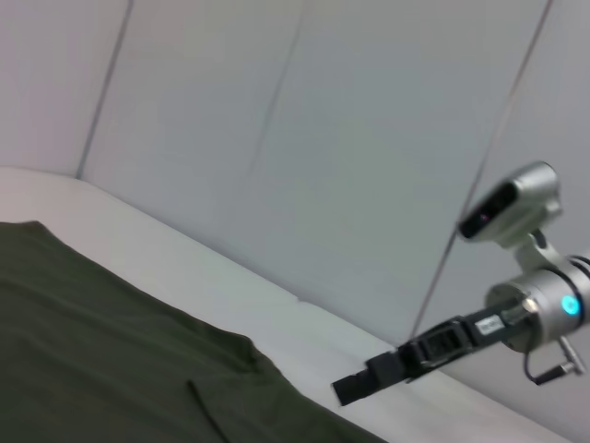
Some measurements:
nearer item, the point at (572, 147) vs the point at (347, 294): the point at (572, 147)
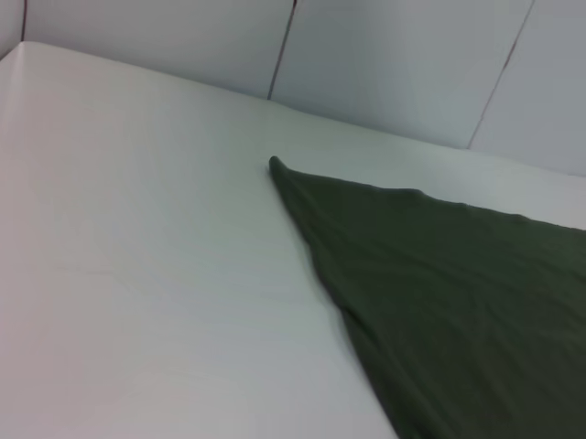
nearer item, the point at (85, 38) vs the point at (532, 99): the point at (85, 38)
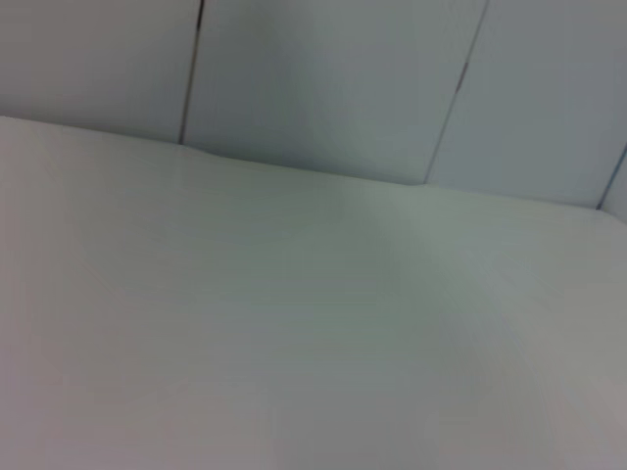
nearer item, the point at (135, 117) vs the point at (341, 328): the point at (341, 328)
